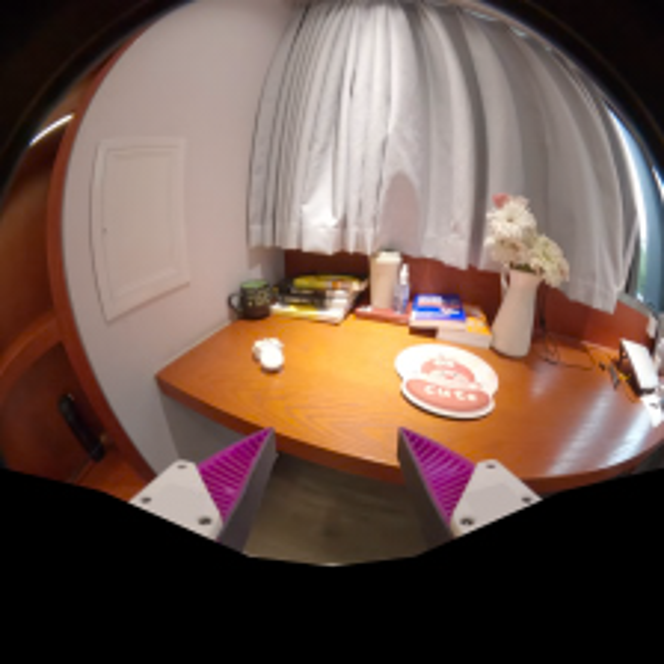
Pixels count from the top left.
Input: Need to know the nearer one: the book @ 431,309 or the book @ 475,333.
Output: the book @ 475,333
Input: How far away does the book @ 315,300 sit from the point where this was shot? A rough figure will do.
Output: 29 inches
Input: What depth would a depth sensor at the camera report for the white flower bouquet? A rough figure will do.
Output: 17 inches
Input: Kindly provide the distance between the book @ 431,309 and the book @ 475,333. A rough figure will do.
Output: 6 inches
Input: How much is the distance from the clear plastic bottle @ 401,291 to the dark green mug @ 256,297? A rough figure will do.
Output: 16 inches
